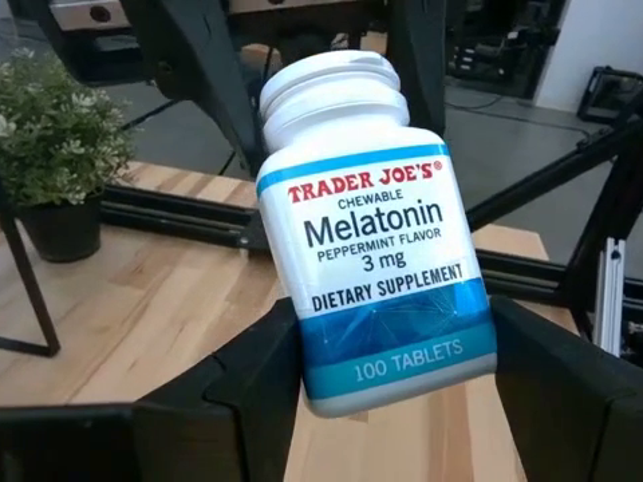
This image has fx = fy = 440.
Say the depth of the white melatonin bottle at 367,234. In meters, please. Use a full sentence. The distance between the lens and the white melatonin bottle at 367,234 is 0.097 meters.
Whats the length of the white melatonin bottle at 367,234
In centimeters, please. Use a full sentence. Physically, the white melatonin bottle at 367,234 is about 8.5 centimeters in length.
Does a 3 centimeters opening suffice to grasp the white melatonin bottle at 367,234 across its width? Nope
